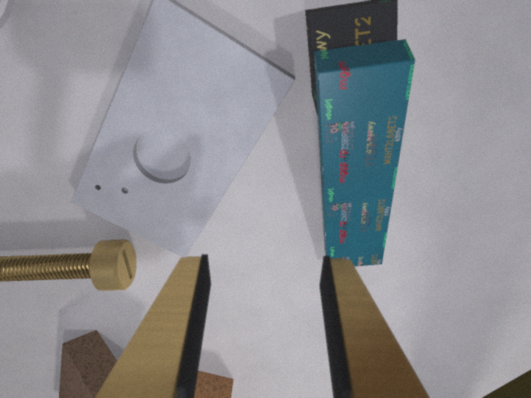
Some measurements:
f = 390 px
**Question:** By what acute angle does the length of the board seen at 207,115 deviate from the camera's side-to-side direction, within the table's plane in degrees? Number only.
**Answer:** 59

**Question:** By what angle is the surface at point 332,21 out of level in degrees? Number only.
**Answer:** 0

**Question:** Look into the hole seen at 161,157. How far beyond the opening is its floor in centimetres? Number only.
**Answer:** 0.7

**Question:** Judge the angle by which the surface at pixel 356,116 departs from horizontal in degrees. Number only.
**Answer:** 23

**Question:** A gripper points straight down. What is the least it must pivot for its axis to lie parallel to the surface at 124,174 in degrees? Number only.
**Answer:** 90

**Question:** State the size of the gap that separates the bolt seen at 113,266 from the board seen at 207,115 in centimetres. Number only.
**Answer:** 1.0

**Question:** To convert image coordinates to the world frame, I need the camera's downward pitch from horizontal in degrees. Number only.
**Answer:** 63

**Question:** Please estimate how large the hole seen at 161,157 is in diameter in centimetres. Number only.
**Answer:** 3.9

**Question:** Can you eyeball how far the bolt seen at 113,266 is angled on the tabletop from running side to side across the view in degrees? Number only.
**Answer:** 5

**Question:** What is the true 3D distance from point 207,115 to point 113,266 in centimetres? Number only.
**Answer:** 12.7

